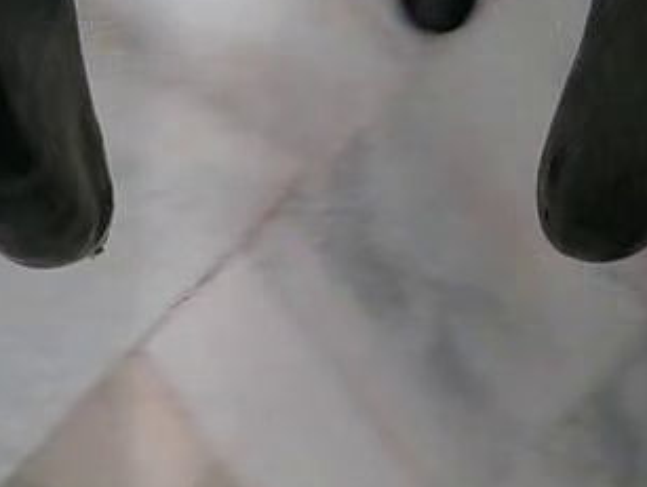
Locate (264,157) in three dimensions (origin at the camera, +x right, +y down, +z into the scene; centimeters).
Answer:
(-4.6, -6.6, 66.0)

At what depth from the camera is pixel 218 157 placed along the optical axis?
0.657 m

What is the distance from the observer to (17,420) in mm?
665

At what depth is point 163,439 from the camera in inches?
26.31

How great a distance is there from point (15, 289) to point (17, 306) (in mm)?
13

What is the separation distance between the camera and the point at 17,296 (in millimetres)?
658

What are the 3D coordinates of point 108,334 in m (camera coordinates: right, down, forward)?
(-0.170, 0.072, 0.662)

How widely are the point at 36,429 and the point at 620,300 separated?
1.568ft

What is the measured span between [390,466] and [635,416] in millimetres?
205

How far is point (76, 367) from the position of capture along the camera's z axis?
663mm

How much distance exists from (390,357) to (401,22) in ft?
0.844

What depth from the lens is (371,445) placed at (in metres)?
0.672

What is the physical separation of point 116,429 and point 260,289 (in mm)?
161

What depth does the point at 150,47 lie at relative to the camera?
2.139 ft

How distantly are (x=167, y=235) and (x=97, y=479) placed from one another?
20.7 cm

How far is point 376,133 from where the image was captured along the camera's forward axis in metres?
0.663

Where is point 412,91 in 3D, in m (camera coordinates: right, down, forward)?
(0.068, -0.116, 0.663)

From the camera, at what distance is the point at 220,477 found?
67.2cm
